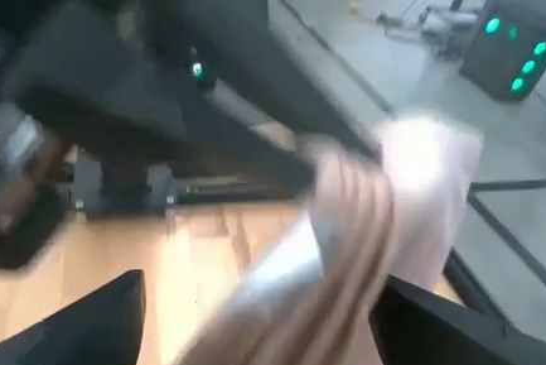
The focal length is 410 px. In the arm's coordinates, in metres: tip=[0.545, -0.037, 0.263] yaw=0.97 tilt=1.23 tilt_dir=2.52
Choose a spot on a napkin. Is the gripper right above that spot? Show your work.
Napkin: at (344, 264)
Spot straight below the gripper: below the image
Offset right in the image ≈ 0.019 m
Offset up in the image ≈ -0.003 m
Image right, in the arm's axes = (cos(yaw), sin(yaw)) = (cos(0.97), sin(0.97)) = (0.565, 0.825)
Image up, in the arm's axes = (-sin(yaw), cos(yaw)) = (-0.825, 0.565)
Move = offset right × image right + offset up × image up = 0.019 × (0.565, 0.825) + (-0.003) × (-0.825, 0.565) = (0.013, 0.014) m
Goal = tip + move = (0.545, -0.037) + (0.013, 0.014) = (0.558, -0.023) m
Distance to move = √(0.013² + 0.014²) = 0.019 m
Lined up (within 0.02 m)? 0.019 < 0.02, so yes
